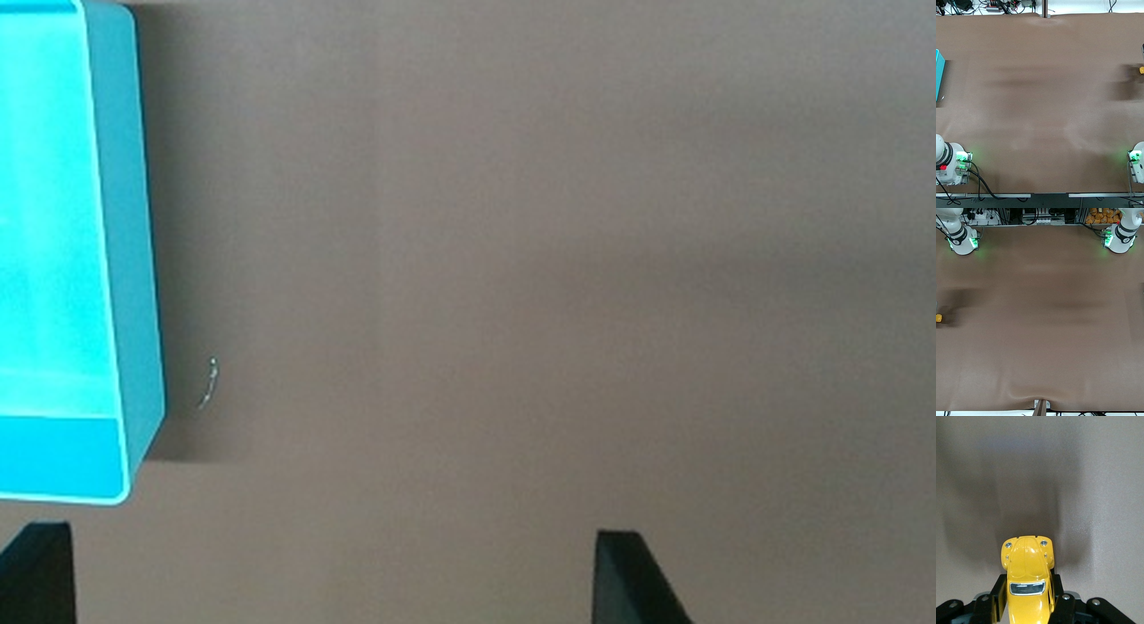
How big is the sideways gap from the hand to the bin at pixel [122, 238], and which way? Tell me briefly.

About 161 millimeters to the left.

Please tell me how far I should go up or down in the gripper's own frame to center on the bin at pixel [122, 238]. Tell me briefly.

31 millimeters up in the wrist view.

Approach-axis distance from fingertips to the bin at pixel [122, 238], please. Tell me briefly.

400 millimeters from the fingertips.

